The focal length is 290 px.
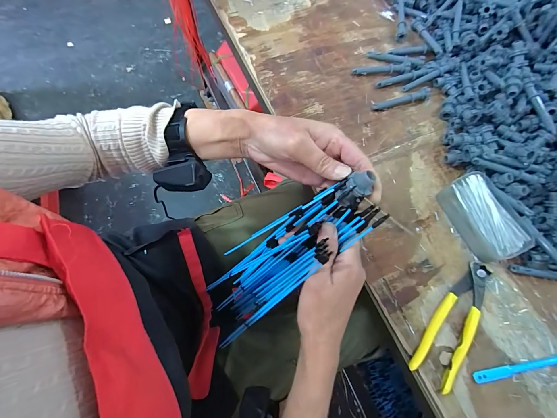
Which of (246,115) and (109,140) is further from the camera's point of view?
(109,140)

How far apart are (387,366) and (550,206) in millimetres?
796

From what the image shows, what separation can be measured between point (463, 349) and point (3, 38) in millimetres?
2449

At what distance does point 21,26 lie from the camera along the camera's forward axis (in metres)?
1.670

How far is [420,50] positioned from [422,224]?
0.330m

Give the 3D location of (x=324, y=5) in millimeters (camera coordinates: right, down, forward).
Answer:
(90, -397, 567)

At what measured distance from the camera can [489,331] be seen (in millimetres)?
372

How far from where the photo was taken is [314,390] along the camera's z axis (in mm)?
273

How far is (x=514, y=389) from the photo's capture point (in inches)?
13.83

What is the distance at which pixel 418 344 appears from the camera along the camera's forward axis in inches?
14.14

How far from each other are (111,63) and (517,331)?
1.949m

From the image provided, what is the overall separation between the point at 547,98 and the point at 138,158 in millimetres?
594

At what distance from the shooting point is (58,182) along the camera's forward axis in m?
0.323

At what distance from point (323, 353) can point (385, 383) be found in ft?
3.081

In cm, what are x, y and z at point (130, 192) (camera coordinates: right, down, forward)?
(-63.7, -7.0, 125.4)

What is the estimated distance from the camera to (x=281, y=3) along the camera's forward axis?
56.6 cm

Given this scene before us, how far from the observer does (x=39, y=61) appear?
157.2 centimetres

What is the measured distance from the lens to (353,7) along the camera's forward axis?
57.0 cm

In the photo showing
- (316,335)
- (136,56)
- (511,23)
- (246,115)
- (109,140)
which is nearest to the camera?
(316,335)

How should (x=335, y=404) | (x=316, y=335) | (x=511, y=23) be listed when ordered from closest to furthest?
(x=316, y=335), (x=511, y=23), (x=335, y=404)

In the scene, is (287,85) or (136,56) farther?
(136,56)

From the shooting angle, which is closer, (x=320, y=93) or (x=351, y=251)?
(x=351, y=251)

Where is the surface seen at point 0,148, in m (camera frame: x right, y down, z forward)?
(-0.236, -0.051, 0.247)
